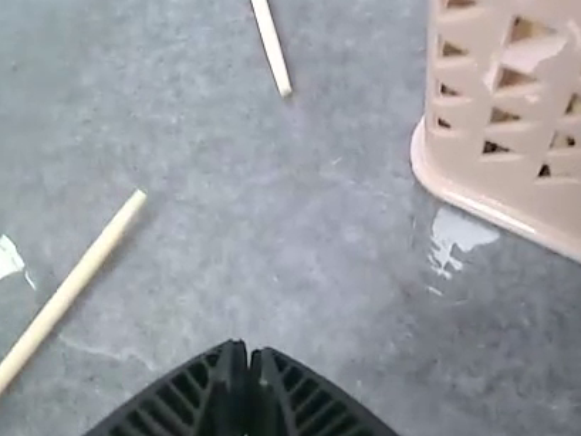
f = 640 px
Is the surface at x=317, y=182 or is the basket located at x=568, y=104 the farther one from the camera?
=> surface at x=317, y=182
camera to the surface at x=351, y=40 distance pls
Use cm.
=> 23.6
Is the surface at x=368, y=121 at a shallower depth than the surface at x=377, y=341?
=> no
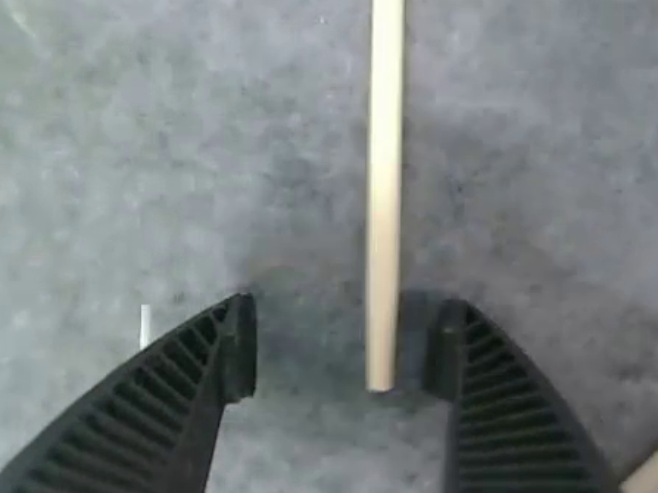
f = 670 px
camera to the surface at x=458, y=483 distance pls
Use cm.
=> 8.7
Is the surface at x=598, y=323 at a shallower depth than the surface at x=574, y=490?
=> no
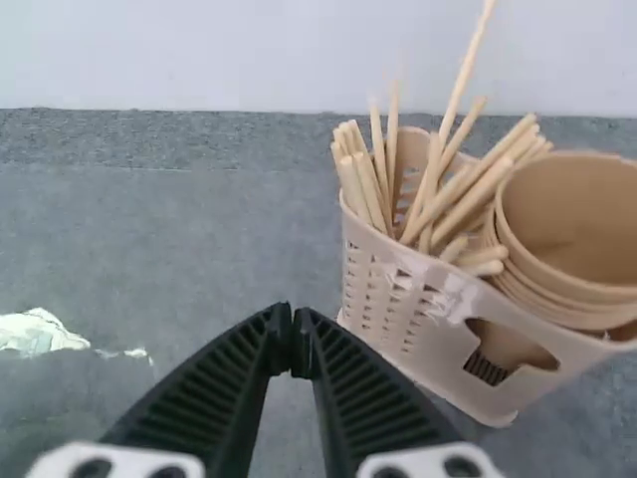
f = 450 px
camera to the surface at x=567, y=49 distance pls
Use cm.
=> 41.6
Is the surface at x=282, y=205 at a shallower depth than the surface at x=181, y=375?
=> no
